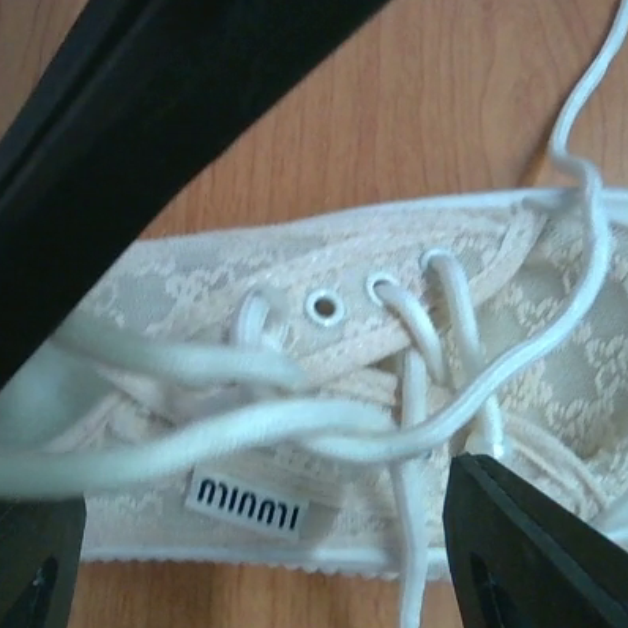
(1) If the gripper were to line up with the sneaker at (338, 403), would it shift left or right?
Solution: Right.
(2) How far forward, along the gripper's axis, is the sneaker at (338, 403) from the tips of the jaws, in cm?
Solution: 2.4 cm forward.
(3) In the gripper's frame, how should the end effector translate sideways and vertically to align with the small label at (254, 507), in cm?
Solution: You'd move 0.2 cm left and 2.6 cm down.
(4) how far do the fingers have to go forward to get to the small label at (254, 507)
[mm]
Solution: Close to 23 mm.
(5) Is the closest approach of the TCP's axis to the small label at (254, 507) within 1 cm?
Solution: nope
